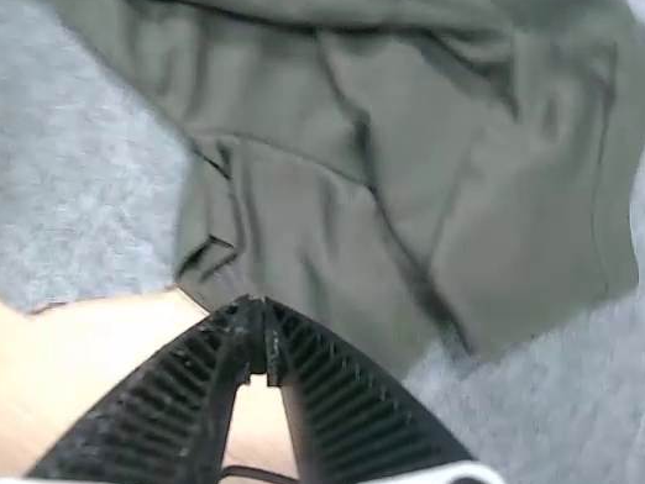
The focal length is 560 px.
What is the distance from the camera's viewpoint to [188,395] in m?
0.098

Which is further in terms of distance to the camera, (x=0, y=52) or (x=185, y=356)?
(x=0, y=52)

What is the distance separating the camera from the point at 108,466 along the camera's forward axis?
82 mm

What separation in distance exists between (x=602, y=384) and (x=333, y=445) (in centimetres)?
19.0

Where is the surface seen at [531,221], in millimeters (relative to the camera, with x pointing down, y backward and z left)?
(-8, -231, -85)

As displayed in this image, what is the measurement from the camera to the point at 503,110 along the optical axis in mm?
227

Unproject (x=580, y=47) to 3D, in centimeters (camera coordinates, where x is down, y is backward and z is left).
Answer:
(-8.0, -23.4, -10.6)

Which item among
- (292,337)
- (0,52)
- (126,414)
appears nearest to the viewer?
(126,414)

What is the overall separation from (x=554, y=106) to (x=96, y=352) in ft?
0.678

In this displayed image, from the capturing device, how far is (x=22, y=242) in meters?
0.214

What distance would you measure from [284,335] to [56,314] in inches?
5.38

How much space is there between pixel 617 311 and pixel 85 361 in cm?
21.7

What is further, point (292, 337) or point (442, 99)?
point (442, 99)

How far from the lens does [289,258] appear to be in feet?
0.730

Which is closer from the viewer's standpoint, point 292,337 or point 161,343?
point 292,337

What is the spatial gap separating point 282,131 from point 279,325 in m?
0.116

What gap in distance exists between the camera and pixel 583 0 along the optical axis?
0.234m

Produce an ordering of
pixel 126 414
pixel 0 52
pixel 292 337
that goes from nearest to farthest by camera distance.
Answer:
pixel 126 414 < pixel 292 337 < pixel 0 52

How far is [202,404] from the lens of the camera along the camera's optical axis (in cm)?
9.6

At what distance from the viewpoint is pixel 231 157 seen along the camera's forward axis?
21.9 centimetres

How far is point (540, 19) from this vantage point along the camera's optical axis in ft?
0.759

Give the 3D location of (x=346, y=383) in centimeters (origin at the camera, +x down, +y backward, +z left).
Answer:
(2.6, -10.3, -0.4)

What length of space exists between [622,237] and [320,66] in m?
0.143
